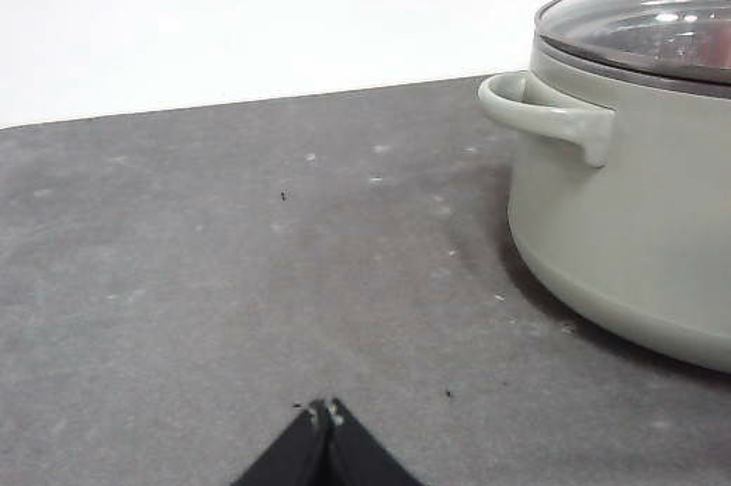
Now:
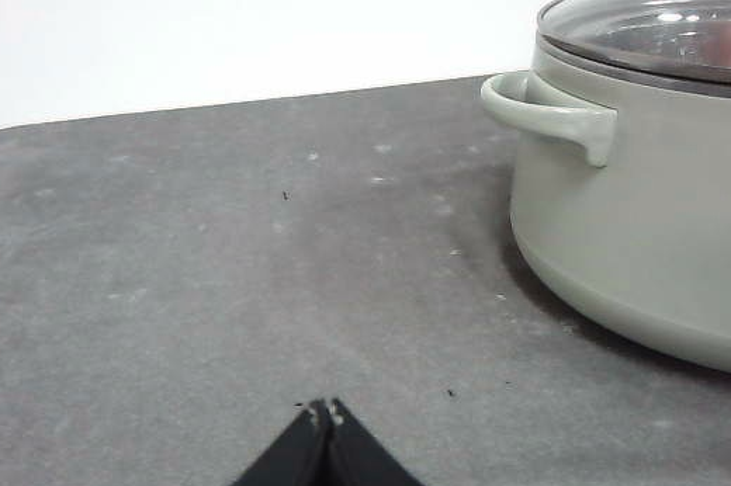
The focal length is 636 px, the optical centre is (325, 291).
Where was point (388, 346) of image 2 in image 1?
[387, 347]
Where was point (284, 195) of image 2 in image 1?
[282, 196]
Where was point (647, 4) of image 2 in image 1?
[645, 5]
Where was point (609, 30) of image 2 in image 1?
[607, 30]
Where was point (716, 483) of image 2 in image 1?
[715, 485]
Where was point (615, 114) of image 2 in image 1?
[612, 114]
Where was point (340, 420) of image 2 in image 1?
on the gripper
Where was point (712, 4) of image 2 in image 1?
[710, 5]
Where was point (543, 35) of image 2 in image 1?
[540, 36]
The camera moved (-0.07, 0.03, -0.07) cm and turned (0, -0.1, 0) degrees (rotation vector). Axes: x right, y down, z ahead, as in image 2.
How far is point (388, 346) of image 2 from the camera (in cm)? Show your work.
Match in image 1: (387, 347)
Lens distortion: small
Corrected for the turn = (387, 347) rotated by (0, 0.1, 0) degrees = (388, 347)
Disparity in y = 347 - 346 = 1 px, too small to triangulate
Depth by eye ≈ 34.0 cm
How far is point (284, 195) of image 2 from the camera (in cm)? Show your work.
Match in image 1: (282, 196)
Lens distortion: small
Corrected for the turn = (282, 196) rotated by (0, 0.1, 0) degrees = (283, 196)
Disparity in x = 283 - 284 = -1 px, too small to triangulate
Depth by eye ≈ 51.5 cm
